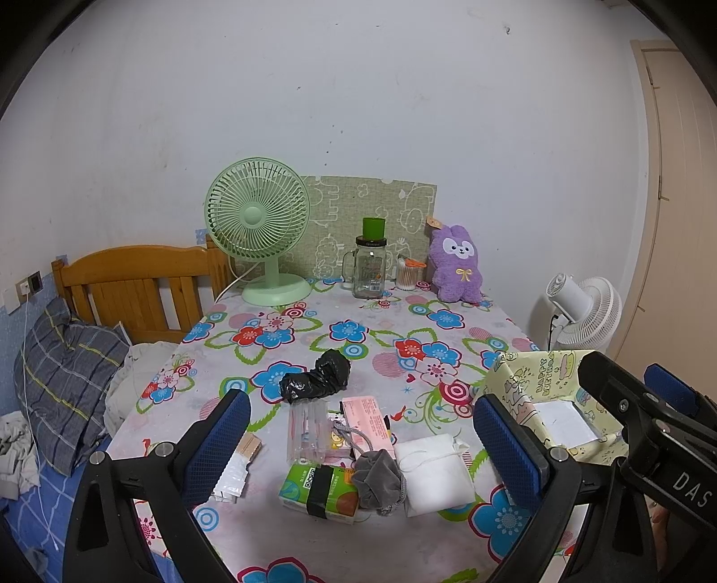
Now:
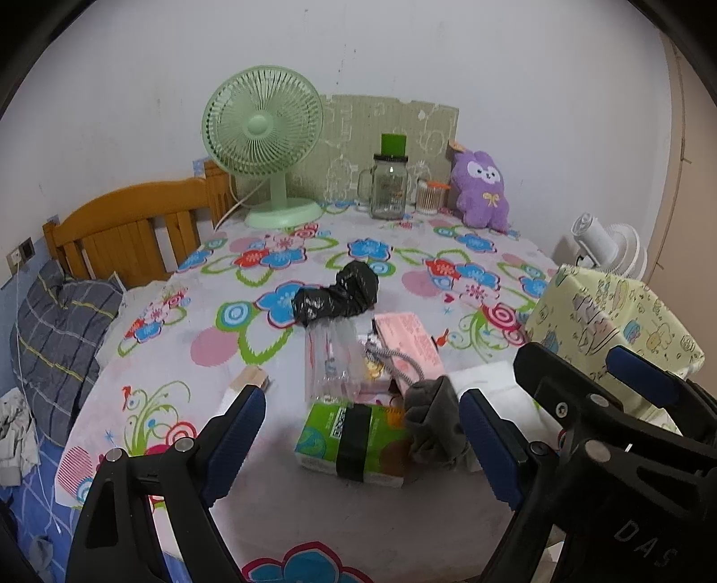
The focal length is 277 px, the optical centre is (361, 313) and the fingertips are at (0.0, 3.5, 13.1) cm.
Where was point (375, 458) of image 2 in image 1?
[333, 502]
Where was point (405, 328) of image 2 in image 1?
[364, 409]
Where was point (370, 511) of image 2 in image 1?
[331, 539]
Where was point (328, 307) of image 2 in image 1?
[307, 390]
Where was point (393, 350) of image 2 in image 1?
[352, 428]
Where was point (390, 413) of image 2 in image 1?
[346, 473]
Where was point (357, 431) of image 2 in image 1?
[322, 484]
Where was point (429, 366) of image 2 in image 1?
[378, 440]
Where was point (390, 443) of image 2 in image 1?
[345, 493]
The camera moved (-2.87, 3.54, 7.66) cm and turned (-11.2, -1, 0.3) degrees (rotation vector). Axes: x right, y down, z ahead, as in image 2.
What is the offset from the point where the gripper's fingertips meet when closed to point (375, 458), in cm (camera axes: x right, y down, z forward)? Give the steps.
Same point in image 1: (333, 502)
Lens distortion: too large to triangulate
Depth: about 15.4 cm
Right of the camera: about 0.8 cm
Down from the camera: about 8.9 cm
Offset = (right, down, depth) - fingertips = (0.8, 8.9, 15.4) - (0.0, 3.5, 13.1) = (0.8, 5.4, 2.3) cm
Is that point where the fingertips would close? no
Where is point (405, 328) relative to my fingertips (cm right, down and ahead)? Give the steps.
Same point in image 1: (364, 409)
Lens distortion: small
Corrected for the turn = (364, 409) rotated by (11.2, 1, -0.3) degrees = (369, 352)
Disparity in x = 369 - 405 = -36 px
Pixels from centre = 369 - 361 = 8 px
Depth = (focal length * move right - pixels from centre * move ahead) / disparity = (277 * (-2.87) - 8 * 7.66) / (-36) = (-794.99 - 61.28) / (-36) = -856.27 / (-36) = 23.8 cm
Right of the camera = (x - centre x) * depth / focal length = (405 - 361) * 23.8 / 277 = 3.8 cm
Down from the camera = (y - centre y) * depth / focal length = (328 - 313) * 23.8 / 277 = 1.3 cm
Offset = (right, down, depth) - fingertips = (3.8, 1.3, 23.8) - (0.0, 3.5, 13.1) = (3.8, -2.2, 10.7) cm
Is that point where the fingertips would close? no
